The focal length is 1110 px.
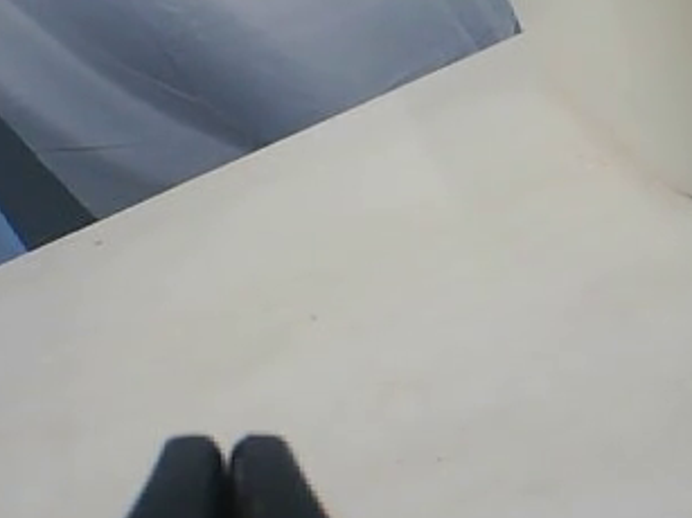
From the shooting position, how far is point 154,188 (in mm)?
988

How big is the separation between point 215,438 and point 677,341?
0.188 meters

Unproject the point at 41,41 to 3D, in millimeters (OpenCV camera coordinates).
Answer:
(-251, -180, 891)

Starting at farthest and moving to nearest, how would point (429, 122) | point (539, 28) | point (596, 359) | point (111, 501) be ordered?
point (429, 122)
point (539, 28)
point (111, 501)
point (596, 359)

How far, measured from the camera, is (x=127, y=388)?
531 millimetres

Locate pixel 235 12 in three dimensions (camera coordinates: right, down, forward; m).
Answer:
(-0.084, -0.188, 0.834)

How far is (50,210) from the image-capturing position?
101.6 cm

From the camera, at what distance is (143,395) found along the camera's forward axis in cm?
52.2

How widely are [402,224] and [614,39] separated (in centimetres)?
15.2

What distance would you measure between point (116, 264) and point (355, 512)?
0.965 feet

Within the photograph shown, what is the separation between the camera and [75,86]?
36.24 inches

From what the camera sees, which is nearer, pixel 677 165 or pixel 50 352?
pixel 677 165

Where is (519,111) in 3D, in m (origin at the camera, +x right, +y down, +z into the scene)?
(0.092, -0.079, 0.606)

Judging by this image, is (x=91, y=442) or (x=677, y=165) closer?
(x=677, y=165)

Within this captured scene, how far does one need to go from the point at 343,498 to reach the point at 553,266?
0.139m

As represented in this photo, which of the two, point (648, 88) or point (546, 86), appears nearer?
point (648, 88)

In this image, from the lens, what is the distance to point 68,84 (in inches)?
36.20

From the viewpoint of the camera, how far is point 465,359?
453 mm

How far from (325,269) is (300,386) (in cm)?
8.7

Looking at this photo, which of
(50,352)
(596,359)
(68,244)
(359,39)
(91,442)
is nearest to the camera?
(596,359)

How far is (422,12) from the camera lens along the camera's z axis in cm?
83.6

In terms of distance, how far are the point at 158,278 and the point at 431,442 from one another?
241mm

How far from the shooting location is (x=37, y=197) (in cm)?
100.8
